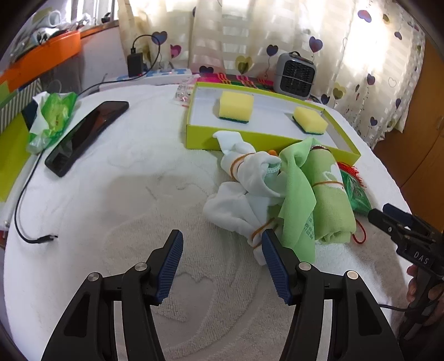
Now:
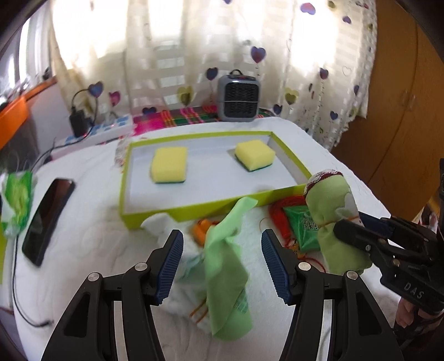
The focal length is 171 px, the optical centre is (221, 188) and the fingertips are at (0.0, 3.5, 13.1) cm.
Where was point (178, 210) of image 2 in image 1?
[247, 134]
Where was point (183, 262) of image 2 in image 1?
[262, 164]
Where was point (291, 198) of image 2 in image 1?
[341, 164]
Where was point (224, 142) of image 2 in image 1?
[282, 105]
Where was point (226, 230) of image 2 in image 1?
[303, 151]
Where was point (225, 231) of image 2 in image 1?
[303, 151]
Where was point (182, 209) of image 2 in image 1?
[251, 134]
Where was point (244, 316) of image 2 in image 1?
[311, 243]
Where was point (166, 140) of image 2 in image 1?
[231, 88]
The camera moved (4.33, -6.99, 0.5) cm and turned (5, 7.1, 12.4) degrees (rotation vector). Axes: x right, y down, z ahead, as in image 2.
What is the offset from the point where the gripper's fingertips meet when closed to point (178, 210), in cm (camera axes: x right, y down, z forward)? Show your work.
Match in image 1: (247, 134)
Lens distortion: small
Corrected for the turn = (247, 134) rotated by (-5, -7.1, -12.4) degrees = (215, 148)
Disparity in y = 148 − 210 = -62 px
Pixels from centre = 148 − 188 = -40 px
Depth = (focal length × move down − pixels from centre × move ahead) / disparity = (171 × (-6.99) − (-40) × 0.5) / (-62) = (-1195.29 − (-20)) / (-62) = -1175.29 / (-62) = 19.0 cm
Right of the camera ≈ -5.0 cm
Down from the camera ≈ 2.5 cm
From the fingertips = (right, down, depth) − fingertips = (-5.0, 2.5, 19.0) − (0.0, 3.5, 13.1) = (-5.0, -1.0, 5.9) cm
If I closed now, would that point be between the fingertips? no
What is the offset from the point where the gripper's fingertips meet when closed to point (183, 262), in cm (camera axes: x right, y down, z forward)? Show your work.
Match in image 1: (262, 164)
Lens distortion: too large to triangulate
Depth by eye ≈ 12.4 cm
Right of the camera ≈ -3.0 cm
Down from the camera ≈ 5.8 cm
From the fingertips = (right, down, depth) − fingertips = (-3.0, 5.8, 12.4) − (0.0, 3.5, 13.1) = (-3.0, 2.3, -0.7) cm
If I closed now, would that point be between the fingertips? no
